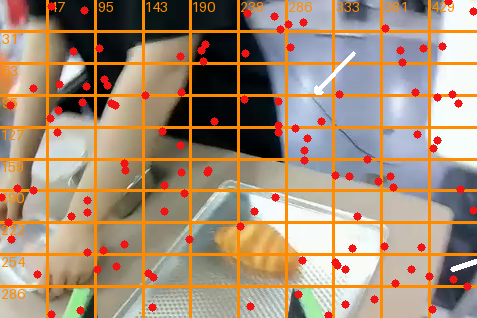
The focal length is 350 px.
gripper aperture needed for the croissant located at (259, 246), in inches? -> 2.6 in
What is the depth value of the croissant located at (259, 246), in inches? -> 18.8 in
